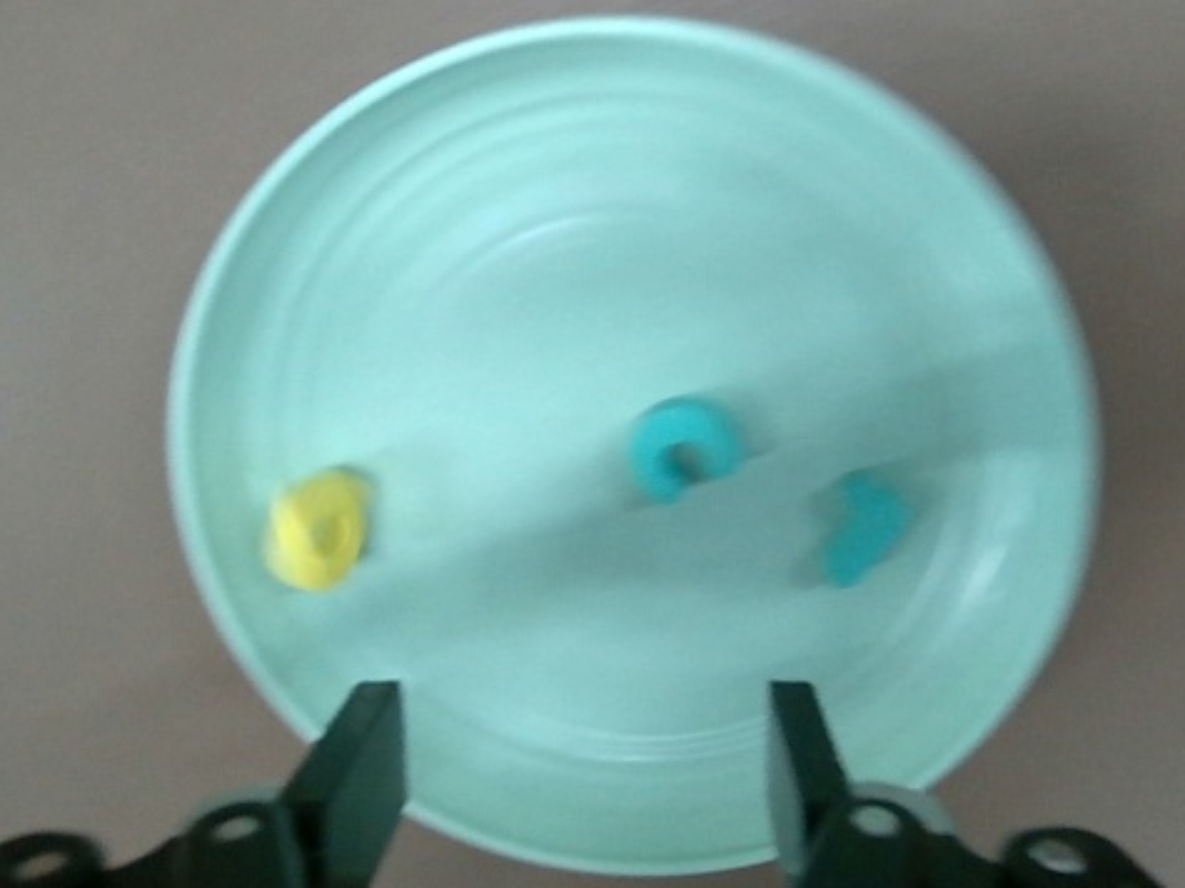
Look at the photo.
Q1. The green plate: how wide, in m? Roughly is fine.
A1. 0.20 m.

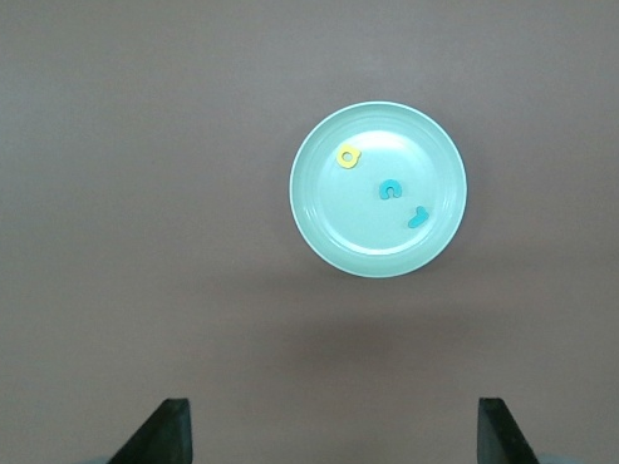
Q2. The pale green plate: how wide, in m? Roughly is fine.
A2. 0.20 m.

